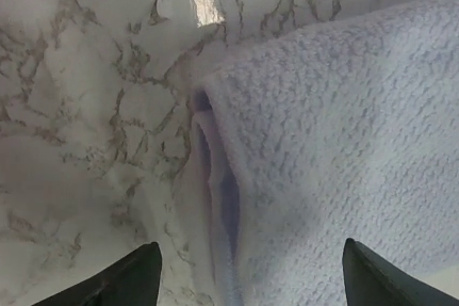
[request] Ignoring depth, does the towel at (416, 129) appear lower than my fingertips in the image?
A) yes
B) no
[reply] B)
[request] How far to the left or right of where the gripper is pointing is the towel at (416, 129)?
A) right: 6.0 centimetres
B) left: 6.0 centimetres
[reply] A)
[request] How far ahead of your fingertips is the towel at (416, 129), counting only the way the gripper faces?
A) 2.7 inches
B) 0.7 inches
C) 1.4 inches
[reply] C)
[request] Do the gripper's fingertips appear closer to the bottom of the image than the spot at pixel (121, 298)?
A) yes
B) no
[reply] B)
